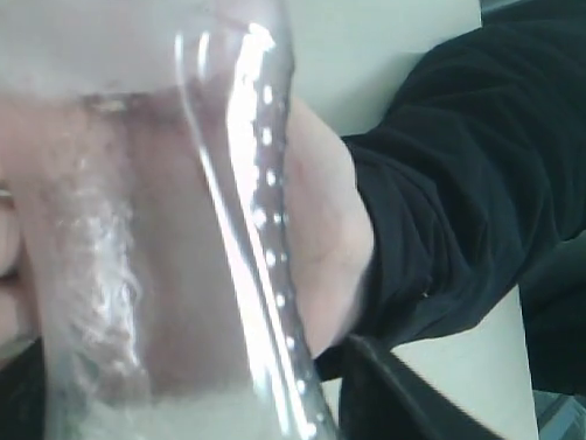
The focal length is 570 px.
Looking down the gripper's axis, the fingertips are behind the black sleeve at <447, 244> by 12.9 cm.
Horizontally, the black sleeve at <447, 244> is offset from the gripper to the right.
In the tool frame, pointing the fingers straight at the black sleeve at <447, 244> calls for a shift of 10.0 cm to the right and 2.4 cm down.
